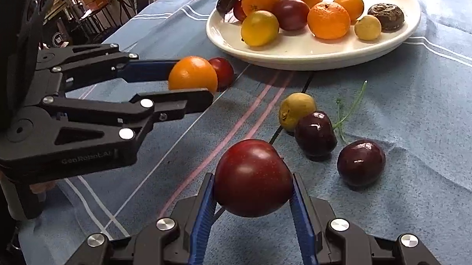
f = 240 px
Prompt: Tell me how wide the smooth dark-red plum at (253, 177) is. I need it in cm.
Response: 3.6 cm.

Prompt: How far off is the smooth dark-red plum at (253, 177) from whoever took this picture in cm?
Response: 10.0 cm.

